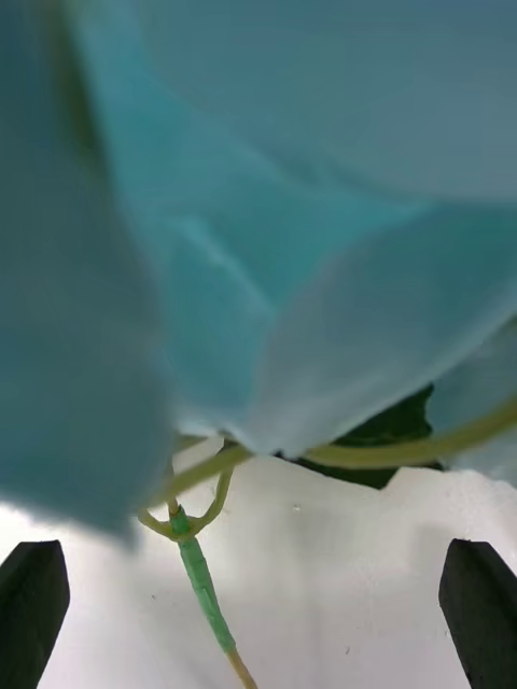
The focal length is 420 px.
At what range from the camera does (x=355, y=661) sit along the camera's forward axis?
0.138 metres

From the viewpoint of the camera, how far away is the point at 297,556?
0.432ft

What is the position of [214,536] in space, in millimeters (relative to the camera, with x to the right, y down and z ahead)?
(-13, 60, 132)

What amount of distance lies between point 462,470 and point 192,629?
0.101m

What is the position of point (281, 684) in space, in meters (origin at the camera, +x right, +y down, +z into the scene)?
(0.009, 0.115, 0.141)

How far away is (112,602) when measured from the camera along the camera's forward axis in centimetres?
13.8

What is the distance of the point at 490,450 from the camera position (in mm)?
121

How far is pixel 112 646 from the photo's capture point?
14.1cm

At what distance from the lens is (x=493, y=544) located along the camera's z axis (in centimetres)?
12.8

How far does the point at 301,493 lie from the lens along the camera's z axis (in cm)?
12.8

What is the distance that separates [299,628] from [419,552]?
46mm

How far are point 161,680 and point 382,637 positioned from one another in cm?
7.7

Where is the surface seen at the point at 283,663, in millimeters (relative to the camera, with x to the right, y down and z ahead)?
(9, 107, 140)

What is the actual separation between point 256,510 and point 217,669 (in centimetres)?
6.1

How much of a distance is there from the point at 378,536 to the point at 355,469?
2.4cm

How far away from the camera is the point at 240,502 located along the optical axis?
0.129m

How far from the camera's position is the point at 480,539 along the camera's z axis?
0.128m
